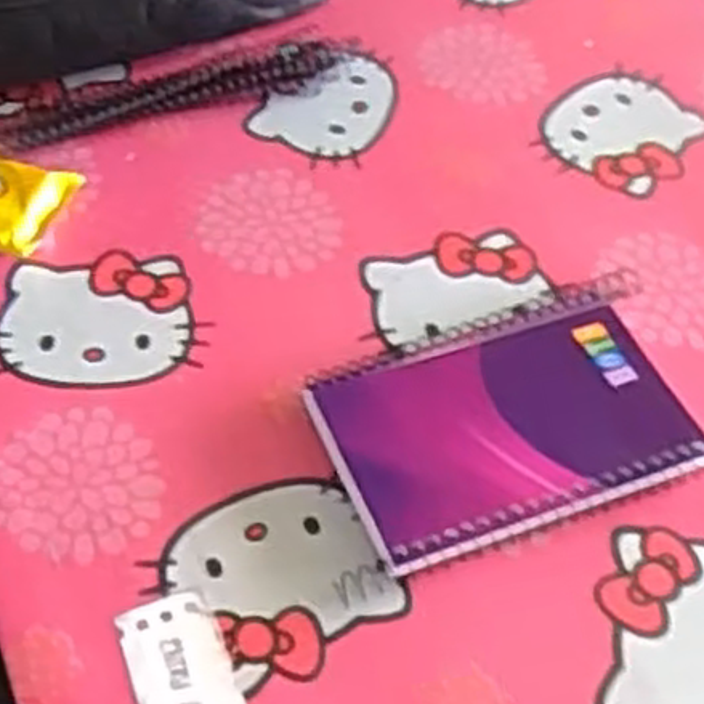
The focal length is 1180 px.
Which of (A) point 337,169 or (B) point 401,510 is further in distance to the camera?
(A) point 337,169

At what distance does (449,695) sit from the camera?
38.4 centimetres

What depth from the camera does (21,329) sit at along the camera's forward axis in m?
0.48

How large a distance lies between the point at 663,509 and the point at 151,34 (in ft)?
1.04

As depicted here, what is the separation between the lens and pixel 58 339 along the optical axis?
0.47 meters

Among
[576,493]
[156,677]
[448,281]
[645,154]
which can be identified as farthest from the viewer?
[645,154]

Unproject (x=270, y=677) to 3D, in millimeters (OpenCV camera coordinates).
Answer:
(-27, 107, 385)

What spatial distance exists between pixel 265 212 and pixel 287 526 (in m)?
0.17

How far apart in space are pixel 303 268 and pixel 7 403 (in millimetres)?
138

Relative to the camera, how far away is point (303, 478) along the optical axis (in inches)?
17.17

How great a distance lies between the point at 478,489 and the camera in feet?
1.38

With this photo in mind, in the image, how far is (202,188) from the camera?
0.54 metres

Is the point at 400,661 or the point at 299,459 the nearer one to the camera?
the point at 400,661

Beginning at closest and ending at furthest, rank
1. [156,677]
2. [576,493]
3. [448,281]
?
[156,677], [576,493], [448,281]

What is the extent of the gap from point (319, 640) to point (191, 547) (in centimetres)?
5.8

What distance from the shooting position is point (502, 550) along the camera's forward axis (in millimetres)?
416

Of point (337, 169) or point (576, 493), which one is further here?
point (337, 169)

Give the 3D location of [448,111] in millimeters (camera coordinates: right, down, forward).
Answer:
(47, -119, 584)

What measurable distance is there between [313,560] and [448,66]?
0.30 m

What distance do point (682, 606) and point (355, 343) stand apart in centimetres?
16.2

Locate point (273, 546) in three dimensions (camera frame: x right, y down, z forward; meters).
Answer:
(-0.028, 0.069, 0.418)

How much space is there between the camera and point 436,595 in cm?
40.6

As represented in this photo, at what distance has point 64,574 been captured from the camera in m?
0.41
